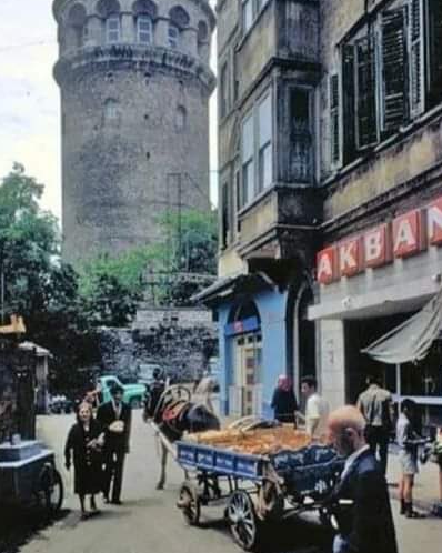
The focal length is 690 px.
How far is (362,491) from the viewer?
4.16m

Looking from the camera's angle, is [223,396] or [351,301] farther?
[223,396]

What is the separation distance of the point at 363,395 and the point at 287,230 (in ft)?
22.8

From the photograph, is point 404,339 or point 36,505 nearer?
point 404,339

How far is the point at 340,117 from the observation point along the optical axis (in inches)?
606

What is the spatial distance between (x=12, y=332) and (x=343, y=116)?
27.6 feet

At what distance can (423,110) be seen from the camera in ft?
40.7

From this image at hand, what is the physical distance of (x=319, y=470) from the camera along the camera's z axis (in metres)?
8.09

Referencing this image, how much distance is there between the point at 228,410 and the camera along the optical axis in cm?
2410

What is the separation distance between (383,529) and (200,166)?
53.2 meters

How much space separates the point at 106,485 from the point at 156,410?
2465 millimetres

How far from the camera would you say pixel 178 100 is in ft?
176

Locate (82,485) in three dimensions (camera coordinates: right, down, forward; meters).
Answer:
(-2.09, 3.17, 10.48)

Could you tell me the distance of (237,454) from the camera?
8.34m

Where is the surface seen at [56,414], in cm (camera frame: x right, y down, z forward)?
(-713, 599, 3004)

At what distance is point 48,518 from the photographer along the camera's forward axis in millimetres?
10436

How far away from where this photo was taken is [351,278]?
14.8 meters

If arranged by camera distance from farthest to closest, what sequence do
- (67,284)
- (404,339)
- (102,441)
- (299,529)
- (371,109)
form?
(67,284), (371,109), (102,441), (299,529), (404,339)

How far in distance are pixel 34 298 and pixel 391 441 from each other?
84.5ft

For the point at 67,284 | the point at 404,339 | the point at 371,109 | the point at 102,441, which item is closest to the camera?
the point at 404,339

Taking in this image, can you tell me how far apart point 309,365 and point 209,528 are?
342 inches

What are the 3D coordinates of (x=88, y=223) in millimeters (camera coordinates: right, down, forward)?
(-10107, -4009, 53168)

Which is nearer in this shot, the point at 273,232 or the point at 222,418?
the point at 273,232
